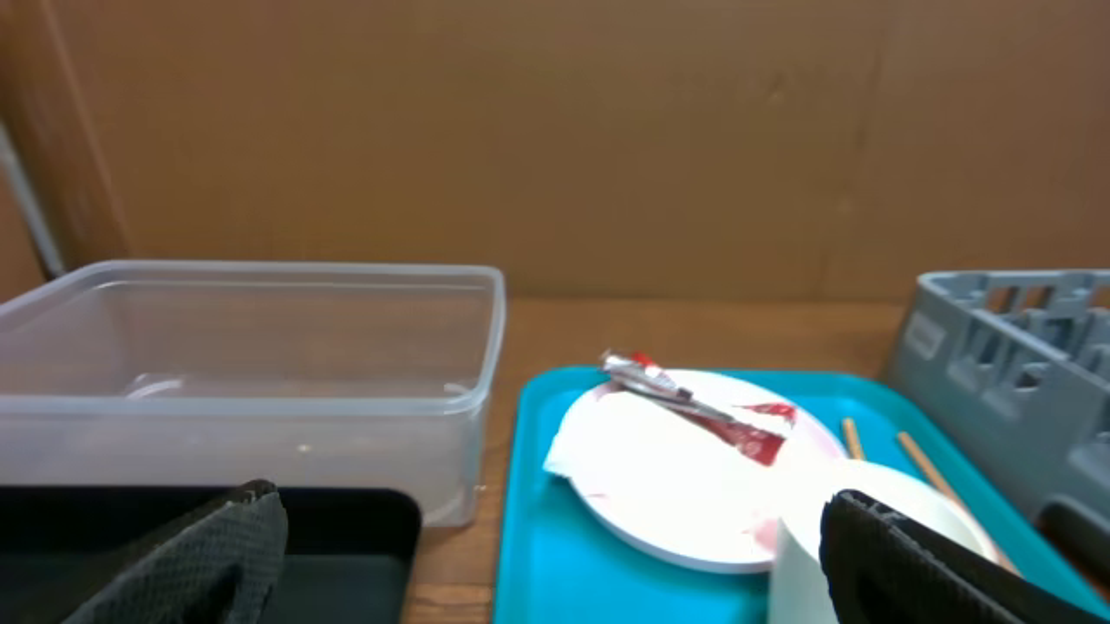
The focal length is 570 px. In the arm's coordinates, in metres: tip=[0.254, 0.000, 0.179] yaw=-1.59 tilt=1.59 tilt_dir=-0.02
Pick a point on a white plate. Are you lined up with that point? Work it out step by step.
White plate: pixel (718, 548)
Spot straight below the gripper: below the picture
Gap right in the picture ≈ 0.099 m
Gap up in the picture ≈ 0.158 m
Picture right, in the arm's axes = (cos(yaw), sin(yaw)) = (cos(-1.59), sin(-1.59)) = (-0.019, -1.000)
Picture up, in the arm's axes = (-sin(yaw), cos(yaw)) = (1.000, -0.019)
Move = gap right × picture right + gap up × picture up = 0.099 × (-0.019, -1.000) + 0.158 × (1.000, -0.019) = (0.156, -0.102) m
Target = tip + move = (0.254, 0.000) + (0.156, -0.102) = (0.410, -0.102) m
Length of the move = √(0.156² + (-0.102)²) = 0.186 m
Lined up (within 0.02 m)? 0.186 ≥ 0.02, so no
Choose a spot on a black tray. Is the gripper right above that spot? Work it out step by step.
Black tray: pixel (63, 522)
Spot straight below the gripper: below the picture
Gap right in the picture ≈ -0.251 m
Gap up in the picture ≈ 0.146 m
Picture right, in the arm's axes = (cos(yaw), sin(yaw)) = (cos(-1.59), sin(-1.59)) = (-0.019, -1.000)
Picture up, in the arm's axes = (-sin(yaw), cos(yaw)) = (1.000, -0.019)
Move = gap right × picture right + gap up × picture up = -0.251 × (-0.019, -1.000) + 0.146 × (1.000, -0.019) = (0.151, 0.248) m
Target = tip + move = (0.254, 0.000) + (0.151, 0.248) = (0.405, 0.248) m
Length of the move = √(0.151² + 0.248²) = 0.290 m
Lined up (within 0.02 m)? 0.290 ≥ 0.02, so no
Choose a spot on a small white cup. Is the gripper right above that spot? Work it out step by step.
Small white cup: pixel (791, 591)
Spot straight below the gripper: below the picture
Gap right in the picture ≈ 0.100 m
Gap up in the picture ≈ 0.085 m
Picture right, in the arm's axes = (cos(yaw), sin(yaw)) = (cos(-1.59), sin(-1.59)) = (-0.019, -1.000)
Picture up, in the arm's axes = (-sin(yaw), cos(yaw)) = (1.000, -0.019)
Move = gap right × picture right + gap up × picture up = 0.100 × (-0.019, -1.000) + 0.085 × (1.000, -0.019) = (0.083, -0.102) m
Target = tip + move = (0.254, 0.000) + (0.083, -0.102) = (0.337, -0.102) m
Length of the move = √(0.083² + (-0.102)²) = 0.132 m
Lined up (within 0.02 m)? 0.132 ≥ 0.02, so no
